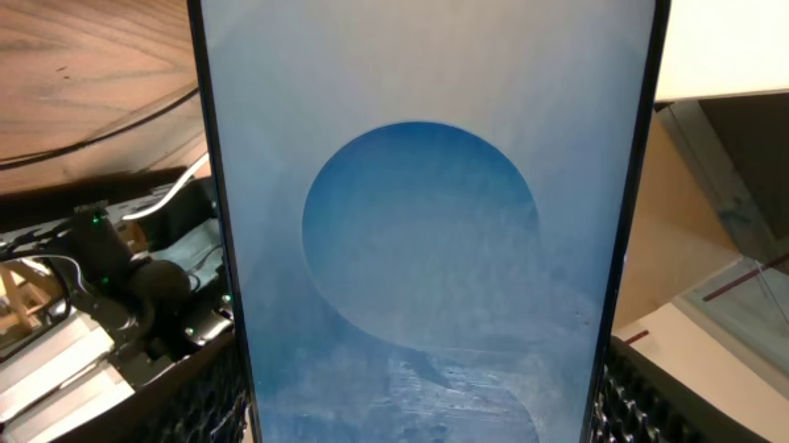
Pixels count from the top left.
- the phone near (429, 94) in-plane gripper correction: Right 0 centimetres, then up 6 centimetres
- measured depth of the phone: 7 centimetres
